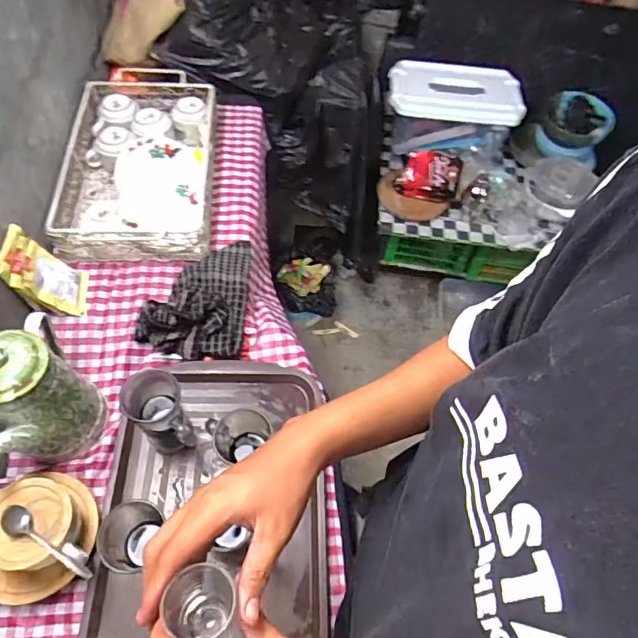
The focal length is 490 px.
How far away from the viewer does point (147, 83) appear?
101.8 centimetres

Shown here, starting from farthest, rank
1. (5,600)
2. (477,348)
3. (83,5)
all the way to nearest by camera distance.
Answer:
(83,5), (5,600), (477,348)

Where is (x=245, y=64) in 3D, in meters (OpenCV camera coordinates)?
(-0.164, -0.571, 1.090)

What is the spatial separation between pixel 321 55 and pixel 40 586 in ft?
4.26

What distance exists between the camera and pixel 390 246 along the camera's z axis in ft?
5.61

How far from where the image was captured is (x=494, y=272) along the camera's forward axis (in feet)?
5.62

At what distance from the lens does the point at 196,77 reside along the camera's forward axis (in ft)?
3.52

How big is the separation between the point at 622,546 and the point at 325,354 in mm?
1497

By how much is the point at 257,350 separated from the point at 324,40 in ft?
3.19

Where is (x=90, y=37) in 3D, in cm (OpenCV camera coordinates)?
(-51.4, -63.3, 109.5)

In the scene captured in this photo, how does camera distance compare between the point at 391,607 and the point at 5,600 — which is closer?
the point at 391,607

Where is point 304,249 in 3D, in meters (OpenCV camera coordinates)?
(-0.049, -0.232, 1.627)

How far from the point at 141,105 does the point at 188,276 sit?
1.444 ft

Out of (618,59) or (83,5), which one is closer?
(83,5)

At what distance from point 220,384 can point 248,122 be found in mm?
637

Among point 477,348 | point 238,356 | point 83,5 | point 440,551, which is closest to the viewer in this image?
point 440,551

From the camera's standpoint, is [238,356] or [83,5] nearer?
[238,356]

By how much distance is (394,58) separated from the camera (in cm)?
165.0

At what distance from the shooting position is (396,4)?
1588 millimetres

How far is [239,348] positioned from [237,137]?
528mm

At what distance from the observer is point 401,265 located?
1.78m

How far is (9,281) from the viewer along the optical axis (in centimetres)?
71.8

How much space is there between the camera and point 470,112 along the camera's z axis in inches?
58.89
